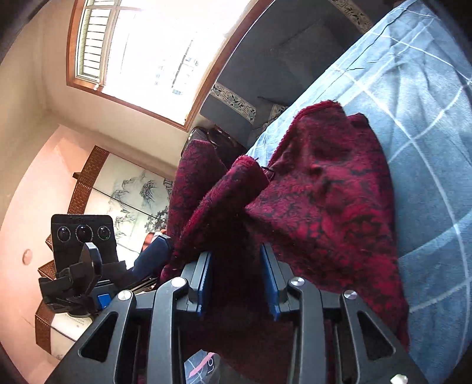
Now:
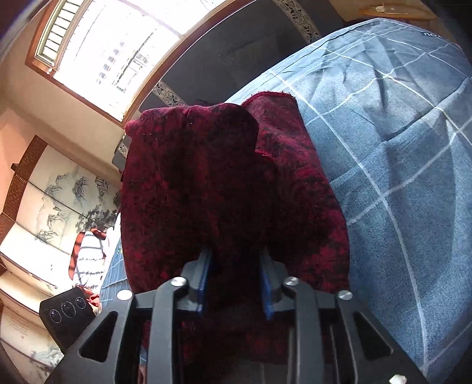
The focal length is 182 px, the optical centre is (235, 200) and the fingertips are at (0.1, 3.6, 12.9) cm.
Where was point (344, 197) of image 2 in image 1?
[432, 269]
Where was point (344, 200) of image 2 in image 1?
[431, 274]
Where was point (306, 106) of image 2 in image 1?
[392, 123]
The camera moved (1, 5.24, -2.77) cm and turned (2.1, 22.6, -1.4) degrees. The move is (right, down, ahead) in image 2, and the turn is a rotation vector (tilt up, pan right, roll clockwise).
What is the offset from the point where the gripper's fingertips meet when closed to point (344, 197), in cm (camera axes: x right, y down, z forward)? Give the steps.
Same point in image 1: (432, 269)
Lens distortion: too large to triangulate
Estimated depth ≈ 12.3 cm
Right of the camera ≈ 8.5 cm
Down from the camera ≈ -0.2 cm
Offset = (right, down, depth) − fingertips = (8.5, -0.2, 12.3) − (0.1, 3.6, 12.9) = (8.4, -3.8, -0.6) cm
Between the fingers? no
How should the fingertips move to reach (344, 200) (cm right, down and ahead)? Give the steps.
Same point in image 1: (431, 274)
Lens distortion: too large to triangulate
Estimated depth ≈ 12.1 cm
Right of the camera ≈ 8.4 cm
Down from the camera ≈ 0.0 cm
Offset = (right, down, depth) − fingertips = (8.4, 0.0, 12.1) − (0.1, 3.6, 12.9) = (8.3, -3.6, -0.8) cm
Between the fingers? no
